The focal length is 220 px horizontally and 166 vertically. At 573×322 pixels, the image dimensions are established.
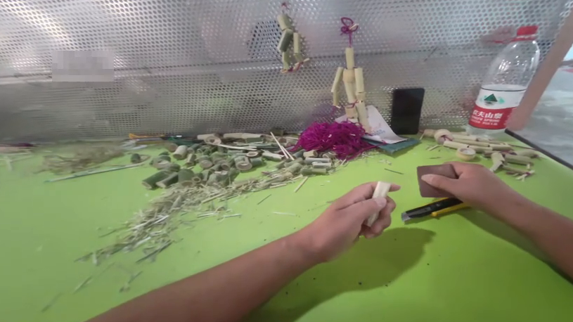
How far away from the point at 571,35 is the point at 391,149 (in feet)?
6.973

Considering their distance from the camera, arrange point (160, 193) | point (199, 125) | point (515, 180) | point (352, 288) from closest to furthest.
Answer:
point (352, 288) < point (515, 180) < point (160, 193) < point (199, 125)

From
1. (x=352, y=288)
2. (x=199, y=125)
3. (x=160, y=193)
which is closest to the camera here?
(x=352, y=288)

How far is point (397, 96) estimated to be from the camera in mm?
543

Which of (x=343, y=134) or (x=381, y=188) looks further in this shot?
(x=343, y=134)

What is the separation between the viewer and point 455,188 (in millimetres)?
273

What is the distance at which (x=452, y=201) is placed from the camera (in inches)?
12.26

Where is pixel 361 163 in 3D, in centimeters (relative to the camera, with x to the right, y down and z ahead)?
(17.9, 0.6, 50.2)

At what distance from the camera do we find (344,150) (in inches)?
20.33

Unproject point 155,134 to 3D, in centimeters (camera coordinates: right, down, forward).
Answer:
(-43.6, -12.5, 87.9)

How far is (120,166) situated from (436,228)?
31.60 inches

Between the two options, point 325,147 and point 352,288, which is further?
point 325,147

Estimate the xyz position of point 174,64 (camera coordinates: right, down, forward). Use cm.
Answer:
(-56.5, -67.3, 129.6)

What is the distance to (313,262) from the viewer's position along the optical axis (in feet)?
0.803

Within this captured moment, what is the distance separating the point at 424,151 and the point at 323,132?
0.265 metres

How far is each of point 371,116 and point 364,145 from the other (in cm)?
14.0

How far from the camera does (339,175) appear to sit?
0.472 m

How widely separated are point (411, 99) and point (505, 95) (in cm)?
20.6

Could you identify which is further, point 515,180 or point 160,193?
point 160,193

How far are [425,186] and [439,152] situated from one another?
0.233 metres

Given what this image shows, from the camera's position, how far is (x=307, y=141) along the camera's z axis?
0.558m

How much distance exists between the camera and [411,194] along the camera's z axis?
1.240 feet

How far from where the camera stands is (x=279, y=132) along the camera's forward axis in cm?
72.2
